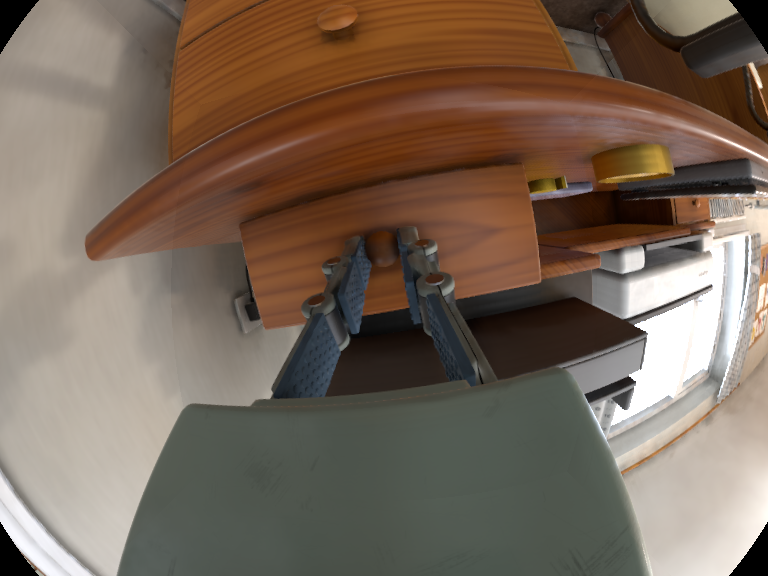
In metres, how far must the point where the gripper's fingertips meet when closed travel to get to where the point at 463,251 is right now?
0.063

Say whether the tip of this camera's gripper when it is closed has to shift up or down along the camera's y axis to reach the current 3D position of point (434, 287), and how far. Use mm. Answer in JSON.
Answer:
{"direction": "down", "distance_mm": 17}

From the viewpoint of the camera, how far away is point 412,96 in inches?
3.44

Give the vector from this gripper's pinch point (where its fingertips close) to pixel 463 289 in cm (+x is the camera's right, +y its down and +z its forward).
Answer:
(6.0, 1.8, 2.6)

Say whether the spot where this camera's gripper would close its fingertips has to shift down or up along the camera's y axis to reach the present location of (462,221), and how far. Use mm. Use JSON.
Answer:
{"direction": "up", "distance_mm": 31}

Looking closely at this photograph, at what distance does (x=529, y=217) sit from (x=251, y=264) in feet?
0.737

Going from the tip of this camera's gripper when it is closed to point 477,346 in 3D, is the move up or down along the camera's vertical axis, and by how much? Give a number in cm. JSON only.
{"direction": "down", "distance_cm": 3.7}

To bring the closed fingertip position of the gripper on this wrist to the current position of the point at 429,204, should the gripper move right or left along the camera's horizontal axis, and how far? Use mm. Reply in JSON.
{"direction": "right", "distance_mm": 33}

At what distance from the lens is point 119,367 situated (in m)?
0.234

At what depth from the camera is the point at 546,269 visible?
10.51 inches

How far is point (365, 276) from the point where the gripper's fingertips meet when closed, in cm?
1.5

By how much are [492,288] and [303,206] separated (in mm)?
156

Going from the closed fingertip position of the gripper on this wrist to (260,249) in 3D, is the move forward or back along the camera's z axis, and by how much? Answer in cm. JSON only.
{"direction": "forward", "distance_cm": 3.5}

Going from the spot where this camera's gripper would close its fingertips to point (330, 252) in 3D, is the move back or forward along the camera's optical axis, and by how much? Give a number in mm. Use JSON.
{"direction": "forward", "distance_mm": 30}

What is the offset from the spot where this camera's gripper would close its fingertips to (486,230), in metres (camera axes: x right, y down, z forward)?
(0.076, -0.025, 0.016)

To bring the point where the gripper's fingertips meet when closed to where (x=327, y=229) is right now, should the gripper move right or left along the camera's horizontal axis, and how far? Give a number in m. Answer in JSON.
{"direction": "left", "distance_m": 0.041}

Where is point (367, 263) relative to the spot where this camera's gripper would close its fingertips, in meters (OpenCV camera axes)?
(-0.010, 0.001, 0.012)

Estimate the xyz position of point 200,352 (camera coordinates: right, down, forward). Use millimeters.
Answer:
(-339, 119, 411)

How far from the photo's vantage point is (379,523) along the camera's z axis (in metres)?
0.027

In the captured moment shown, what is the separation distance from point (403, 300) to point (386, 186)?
85mm
